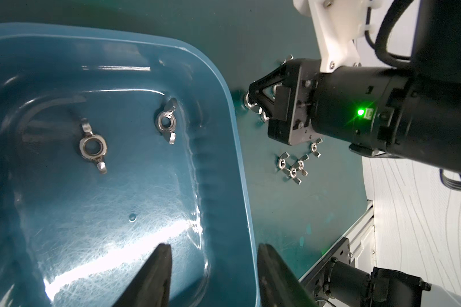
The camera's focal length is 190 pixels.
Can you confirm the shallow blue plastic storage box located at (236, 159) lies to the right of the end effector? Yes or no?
Yes.

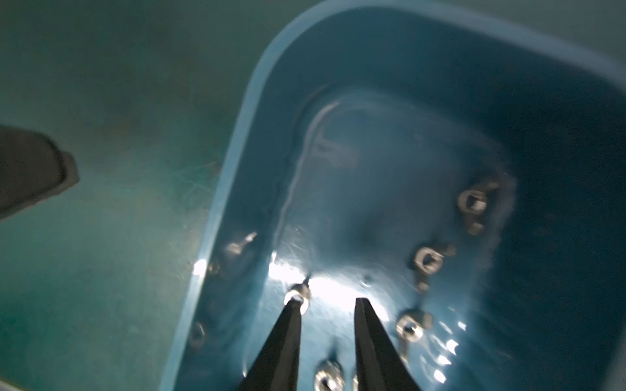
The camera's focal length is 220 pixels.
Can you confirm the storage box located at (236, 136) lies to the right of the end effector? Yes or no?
No.

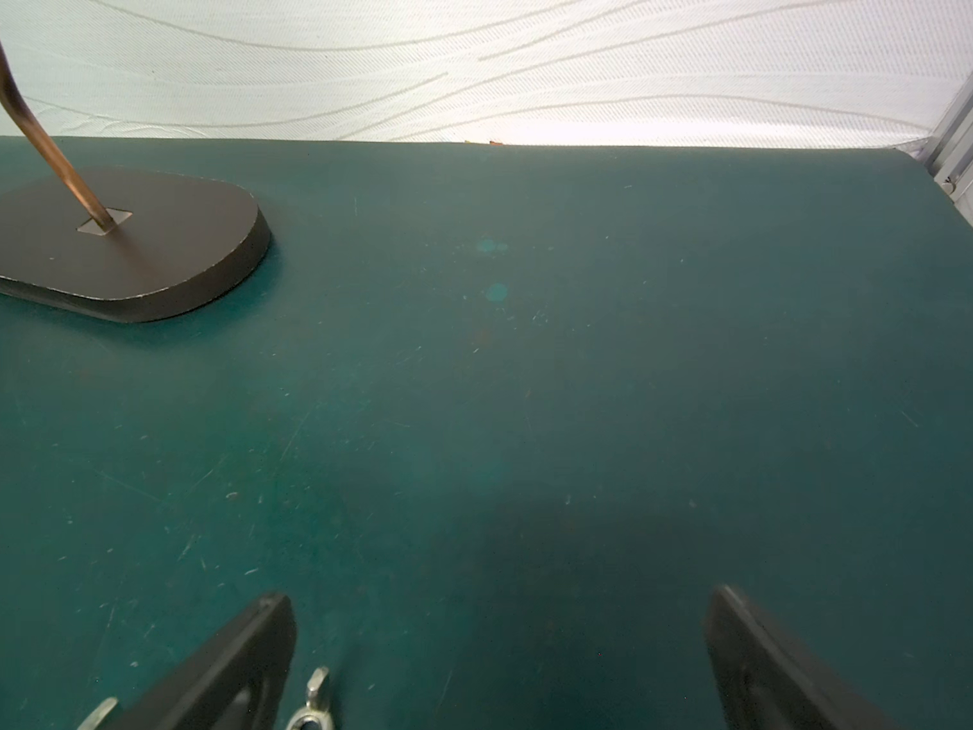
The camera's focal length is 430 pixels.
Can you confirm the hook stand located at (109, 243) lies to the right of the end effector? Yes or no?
No.

